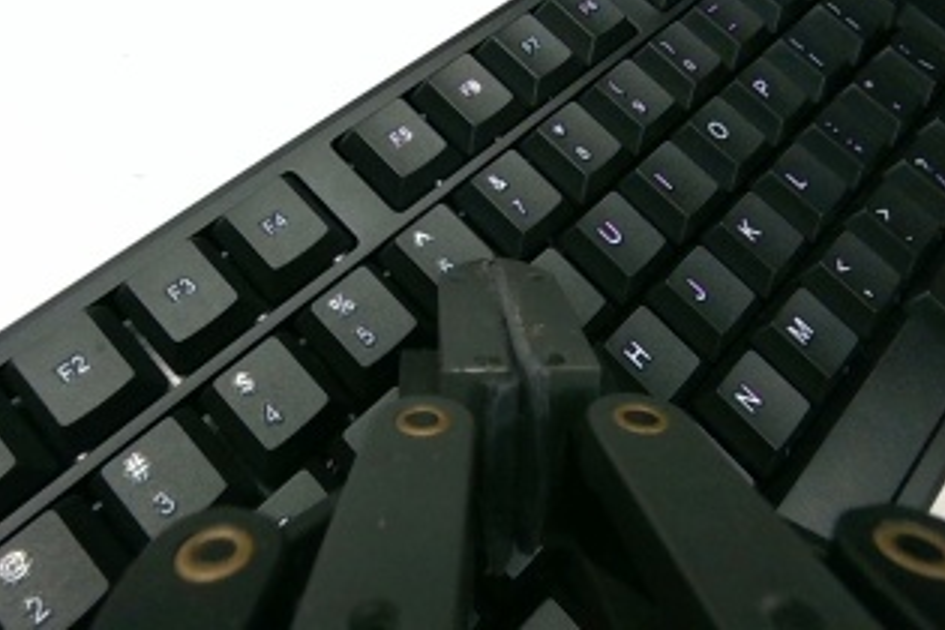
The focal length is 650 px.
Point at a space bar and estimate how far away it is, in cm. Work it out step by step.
Position in the image: (865, 457)
Edges: (850, 405), (917, 451)
Span in pixels = √((917 - 850)² + (451 - 405)²) = 81 px
Real span ≈ 1.4 cm
Distance from the camera = focal length × real span / span in pixels = 650 × 1.4 / 81 = 11.2 cm
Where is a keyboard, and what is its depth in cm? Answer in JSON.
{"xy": [715, 100], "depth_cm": 14.0}
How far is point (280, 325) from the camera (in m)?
0.107
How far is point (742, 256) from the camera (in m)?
0.125
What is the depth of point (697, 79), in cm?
14.1
